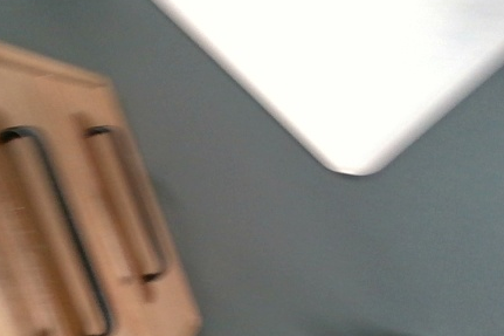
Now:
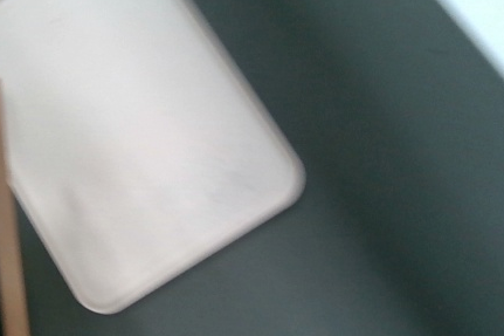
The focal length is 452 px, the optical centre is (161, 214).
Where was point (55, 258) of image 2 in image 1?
[300, 135]
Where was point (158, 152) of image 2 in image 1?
[392, 4]
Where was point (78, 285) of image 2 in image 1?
[329, 155]
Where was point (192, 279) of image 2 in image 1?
[449, 123]
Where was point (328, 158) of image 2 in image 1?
out of view
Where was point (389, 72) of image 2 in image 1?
out of view
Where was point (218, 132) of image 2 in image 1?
out of view
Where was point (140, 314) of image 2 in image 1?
[398, 168]
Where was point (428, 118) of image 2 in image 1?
out of view
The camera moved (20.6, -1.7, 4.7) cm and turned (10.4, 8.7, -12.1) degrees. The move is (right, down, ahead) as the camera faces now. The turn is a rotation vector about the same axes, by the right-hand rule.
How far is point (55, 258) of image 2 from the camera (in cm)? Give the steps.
Same point in image 1: (300, 135)
Lens distortion: small
With the camera's turn undone = (300, 135) rotated by (-10.4, -8.7, 12.1) degrees = (231, 241)
Shift in x = 231 − 55 = 176 px
Pixels from centre = 231 − 161 = 70 px
Depth = (focal length × move right − pixels from centre × move ahead) / shift = (452 × 20.6 − 70 × 4.7) / 176 = (9311.2 − 329) / 176 = 8982.2 / 176 = 51.0 cm
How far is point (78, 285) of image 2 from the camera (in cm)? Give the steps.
Same point in image 1: (329, 155)
Lens distortion: small
With the camera's turn undone = (329, 155) rotated by (-10.4, -8.7, 12.1) degrees = (254, 266)
Shift in x = 254 − 78 = 176 px
Pixels from centre = 254 − 161 = 93 px
Depth = (focal length × move right − pixels from centre × move ahead) / shift = (452 × 20.6 − 93 × 4.7) / 176 = (9311.2 − 437.1) / 176 = 8874.1 / 176 = 50.4 cm
